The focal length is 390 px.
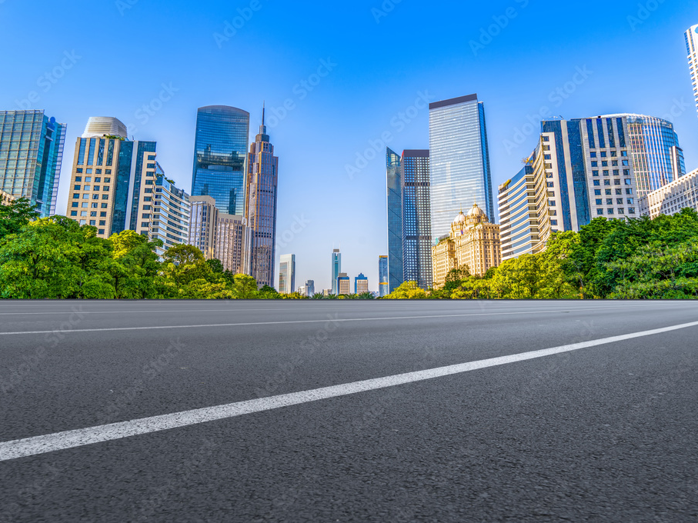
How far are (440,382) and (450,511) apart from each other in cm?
152

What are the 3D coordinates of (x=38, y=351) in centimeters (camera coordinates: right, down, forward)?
(-276, 80, 342)

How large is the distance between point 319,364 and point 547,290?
161 ft

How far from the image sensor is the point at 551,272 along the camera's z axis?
47.9 metres

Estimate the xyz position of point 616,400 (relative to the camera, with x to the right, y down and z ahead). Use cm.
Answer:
(142, 74, 215)

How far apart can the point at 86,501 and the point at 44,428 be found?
78 centimetres

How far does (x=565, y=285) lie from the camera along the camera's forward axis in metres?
46.2

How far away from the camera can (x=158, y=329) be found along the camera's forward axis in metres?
5.36

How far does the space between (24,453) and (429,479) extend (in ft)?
4.36

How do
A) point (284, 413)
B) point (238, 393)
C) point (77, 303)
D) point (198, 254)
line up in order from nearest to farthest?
point (284, 413) < point (238, 393) < point (77, 303) < point (198, 254)

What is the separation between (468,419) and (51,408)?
1.95 metres

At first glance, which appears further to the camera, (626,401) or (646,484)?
(626,401)

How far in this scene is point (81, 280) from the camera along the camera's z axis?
21.6 meters

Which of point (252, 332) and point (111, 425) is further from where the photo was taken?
point (252, 332)

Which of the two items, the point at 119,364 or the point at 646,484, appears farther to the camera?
the point at 119,364

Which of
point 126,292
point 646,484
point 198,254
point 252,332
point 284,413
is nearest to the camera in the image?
point 646,484

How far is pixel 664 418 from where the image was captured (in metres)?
1.83

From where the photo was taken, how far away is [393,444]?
4.78ft

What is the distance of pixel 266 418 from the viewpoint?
1.73 meters

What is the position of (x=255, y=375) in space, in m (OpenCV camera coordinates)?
(-0.63, 0.77, 2.63)

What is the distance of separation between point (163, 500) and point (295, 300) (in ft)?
83.7

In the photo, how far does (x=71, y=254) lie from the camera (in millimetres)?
21989

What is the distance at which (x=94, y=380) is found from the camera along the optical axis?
243cm
